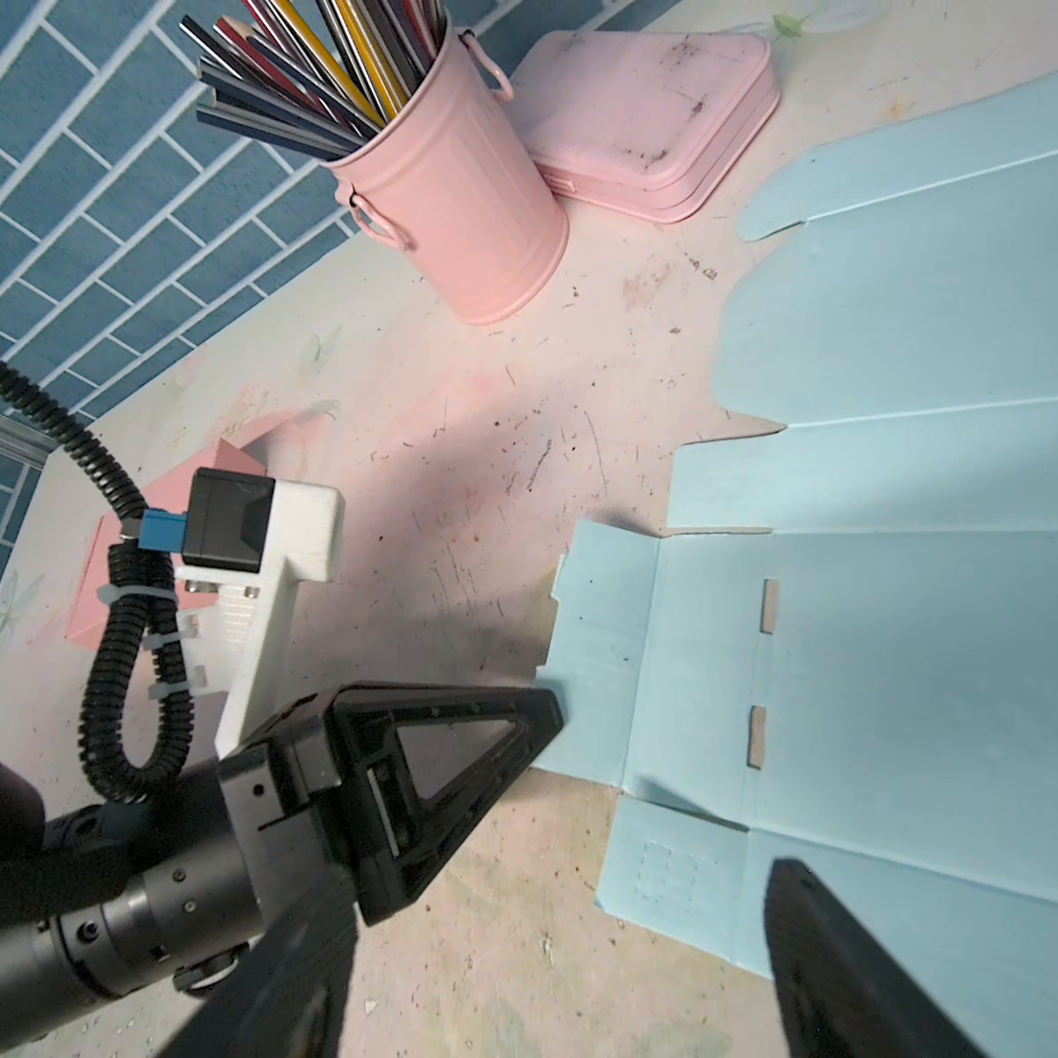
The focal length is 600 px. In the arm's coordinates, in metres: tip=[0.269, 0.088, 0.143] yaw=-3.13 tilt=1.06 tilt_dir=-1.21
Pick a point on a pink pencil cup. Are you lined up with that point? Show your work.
Pink pencil cup: pixel (444, 192)
Going straight down, the gripper lands at: (760, 892)
Offset right in the picture ≈ -0.085 m
Offset up in the picture ≈ 0.296 m
Picture right, in the arm's axes = (cos(yaw), sin(yaw)) = (cos(-3.13), sin(-3.13)) = (-1.000, -0.012)
Picture up, in the arm's axes = (-sin(yaw), cos(yaw)) = (0.012, -1.000)
Move = offset right × picture right + offset up × picture up = -0.085 × (-1.000, -0.012) + 0.296 × (0.012, -1.000) = (0.089, -0.295) m
Target = tip + move = (0.269, 0.088) + (0.089, -0.295) = (0.358, -0.207) m
Distance to move = √(0.089² + (-0.295)²) = 0.308 m
Lined up (within 0.02 m)? 0.308 ≥ 0.02, so no
